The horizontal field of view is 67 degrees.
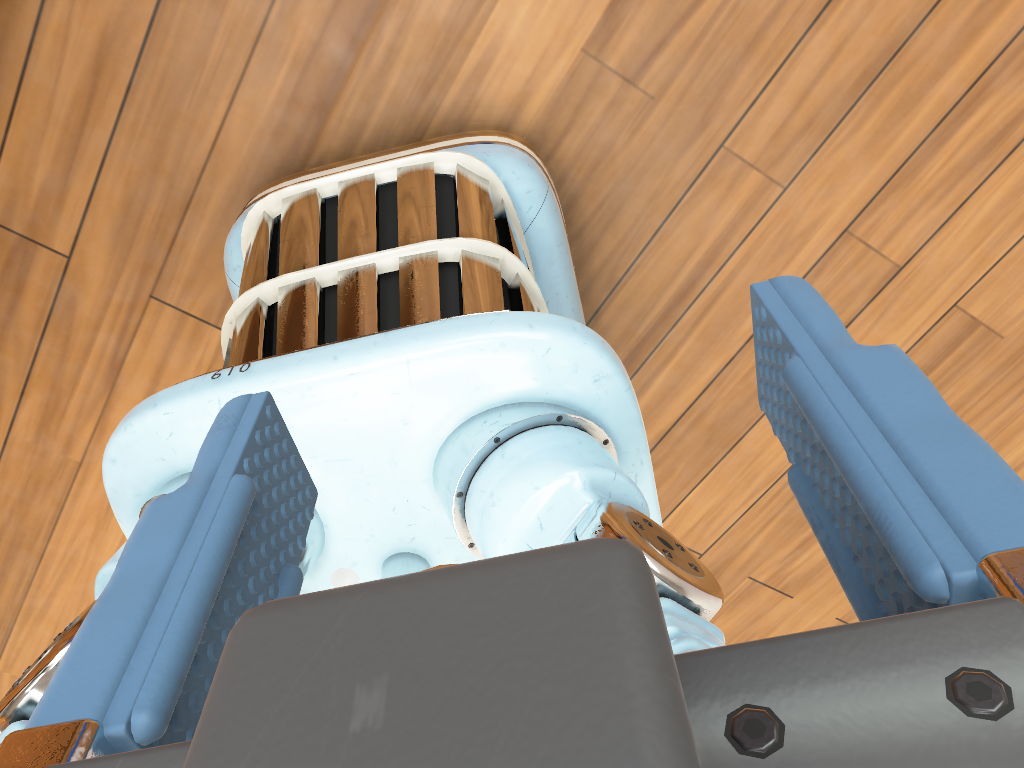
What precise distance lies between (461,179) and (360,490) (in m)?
0.388

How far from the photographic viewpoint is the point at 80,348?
4.018 feet

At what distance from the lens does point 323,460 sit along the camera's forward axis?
0.702 meters

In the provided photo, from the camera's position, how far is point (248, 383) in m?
0.673

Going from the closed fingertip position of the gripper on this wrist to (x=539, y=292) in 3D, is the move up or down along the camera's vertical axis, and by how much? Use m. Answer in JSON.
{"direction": "up", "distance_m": 0.103}

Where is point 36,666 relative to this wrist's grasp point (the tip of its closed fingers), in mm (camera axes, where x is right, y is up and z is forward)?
(-338, -198, 393)

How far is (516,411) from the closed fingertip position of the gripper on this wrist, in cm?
50.3

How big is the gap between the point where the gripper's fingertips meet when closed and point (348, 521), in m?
0.616

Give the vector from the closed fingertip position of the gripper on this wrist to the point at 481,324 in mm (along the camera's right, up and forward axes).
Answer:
(-27, 53, 506)

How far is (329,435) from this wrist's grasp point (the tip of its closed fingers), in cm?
55.6

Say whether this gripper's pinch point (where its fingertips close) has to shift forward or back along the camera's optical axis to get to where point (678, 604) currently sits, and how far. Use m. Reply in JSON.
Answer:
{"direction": "forward", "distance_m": 0.343}

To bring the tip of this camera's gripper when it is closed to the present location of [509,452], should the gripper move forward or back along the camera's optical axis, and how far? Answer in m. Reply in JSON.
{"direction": "forward", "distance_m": 0.478}

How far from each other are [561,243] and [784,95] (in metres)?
0.373

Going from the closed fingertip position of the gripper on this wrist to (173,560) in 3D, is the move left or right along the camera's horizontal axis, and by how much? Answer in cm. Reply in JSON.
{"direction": "left", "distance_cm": 5.2}

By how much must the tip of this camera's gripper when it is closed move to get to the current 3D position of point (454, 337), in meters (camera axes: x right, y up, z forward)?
(-0.050, 0.042, 0.499)

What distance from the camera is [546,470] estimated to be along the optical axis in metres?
0.605

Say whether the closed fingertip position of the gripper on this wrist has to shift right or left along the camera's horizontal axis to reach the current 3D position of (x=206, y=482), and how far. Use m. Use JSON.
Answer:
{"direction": "left", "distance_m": 0.053}

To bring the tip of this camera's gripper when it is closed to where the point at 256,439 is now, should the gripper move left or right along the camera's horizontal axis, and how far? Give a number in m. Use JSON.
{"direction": "left", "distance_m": 0.049}

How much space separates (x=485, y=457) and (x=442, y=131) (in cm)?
58.4

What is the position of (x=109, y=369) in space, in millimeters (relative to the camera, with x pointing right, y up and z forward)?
(-644, 23, 1247)
